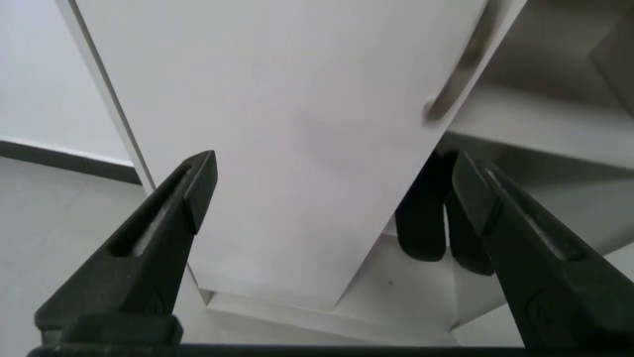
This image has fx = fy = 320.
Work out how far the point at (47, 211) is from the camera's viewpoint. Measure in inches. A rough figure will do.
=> about 29in
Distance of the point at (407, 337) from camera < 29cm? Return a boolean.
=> false
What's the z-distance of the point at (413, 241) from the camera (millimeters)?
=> about 437mm
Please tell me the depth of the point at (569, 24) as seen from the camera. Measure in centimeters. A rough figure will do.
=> about 32cm
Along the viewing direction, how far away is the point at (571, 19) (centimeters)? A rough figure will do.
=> about 32cm
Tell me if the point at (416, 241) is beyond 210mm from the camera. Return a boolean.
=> true
